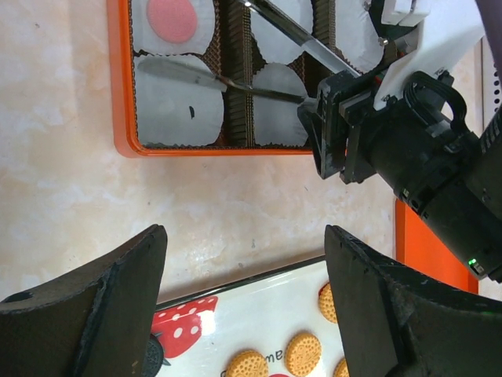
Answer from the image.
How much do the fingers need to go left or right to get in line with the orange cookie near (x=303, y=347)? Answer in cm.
6.8 cm right.
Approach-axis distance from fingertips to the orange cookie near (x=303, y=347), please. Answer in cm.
2.8 cm.
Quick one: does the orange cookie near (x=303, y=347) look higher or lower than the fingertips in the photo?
Lower.
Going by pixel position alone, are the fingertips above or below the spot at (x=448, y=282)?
Above.
